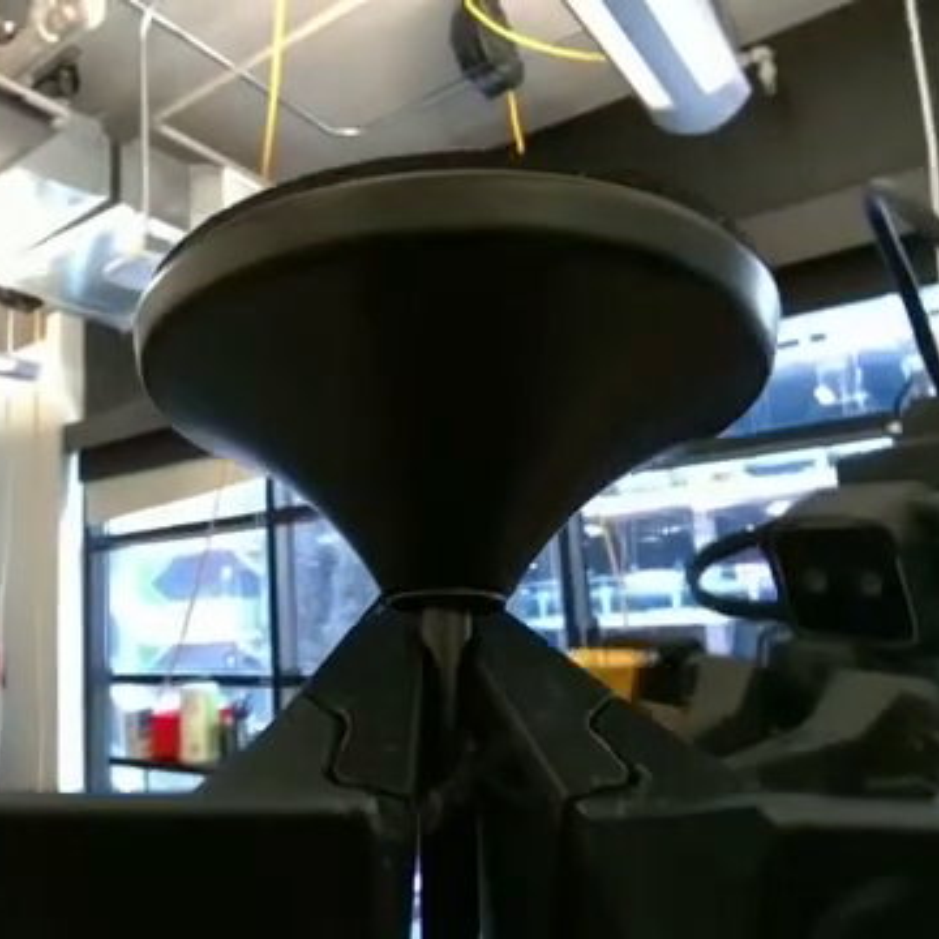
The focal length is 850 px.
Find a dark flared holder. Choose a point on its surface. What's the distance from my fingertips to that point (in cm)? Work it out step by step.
Where the fingertips would meet: pixel (425, 625), depth ≈ 11.0 cm
Dark flared holder: pixel (460, 340), depth ≈ 8.9 cm
Ahead = object depth − fingertip depth = 8.9 − 11.0 = -2.1 cm
Right of the fingertips ≈ 0.2 cm
Down from the fingertips ≈ -3.3 cm
Total distance = √(ahead² + right² + down²) = √((-2.1)² + 0.2² + (-3.3)²) = 3.9 cm
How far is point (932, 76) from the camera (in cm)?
276.5
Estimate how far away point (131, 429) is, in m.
4.836
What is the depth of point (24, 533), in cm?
513.1
